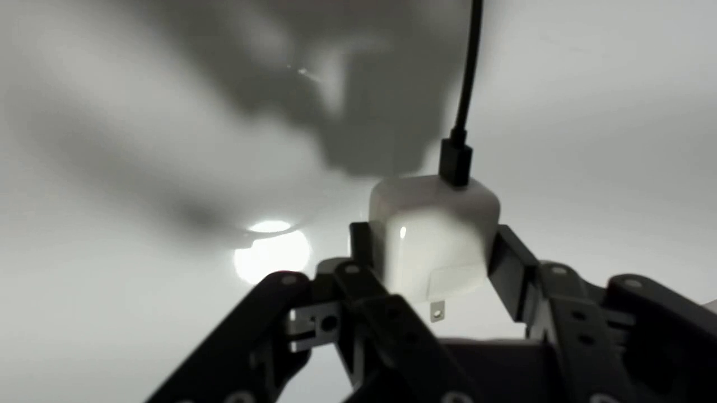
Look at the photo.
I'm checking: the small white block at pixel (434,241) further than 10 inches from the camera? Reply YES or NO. NO
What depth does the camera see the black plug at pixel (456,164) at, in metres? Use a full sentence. In this image, the depth of the black plug at pixel (456,164) is roughly 0.153 metres.
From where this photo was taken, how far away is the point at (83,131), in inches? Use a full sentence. From the viewpoint of this photo, the point at (83,131) is 6.6 inches away.
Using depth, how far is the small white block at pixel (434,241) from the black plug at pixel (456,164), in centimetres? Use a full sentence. Measured in 3D, the distance from the small white block at pixel (434,241) to the black plug at pixel (456,164) is 3.1 centimetres.
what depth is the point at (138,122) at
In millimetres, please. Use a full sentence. Along the camera's viewing axis, the point at (138,122) is 173 millimetres out.
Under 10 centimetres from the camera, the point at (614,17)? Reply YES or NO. NO
